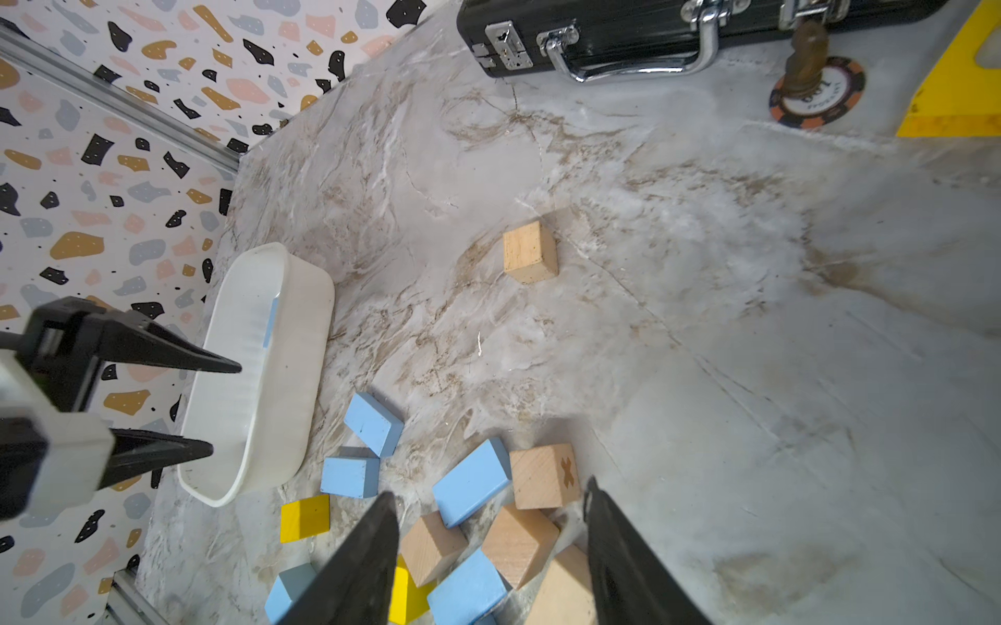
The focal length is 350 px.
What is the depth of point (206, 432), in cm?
40.8
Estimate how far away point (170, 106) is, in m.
0.65
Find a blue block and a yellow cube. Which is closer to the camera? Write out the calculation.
Blue block: pixel (477, 478), depth ≈ 23.9 cm
Yellow cube: pixel (307, 513), depth ≈ 31.6 cm
Depths: 23.9 < 31.6
Answer: blue block
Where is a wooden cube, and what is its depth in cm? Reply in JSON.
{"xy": [529, 244], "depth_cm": 24.2}
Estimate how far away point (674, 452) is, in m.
0.19
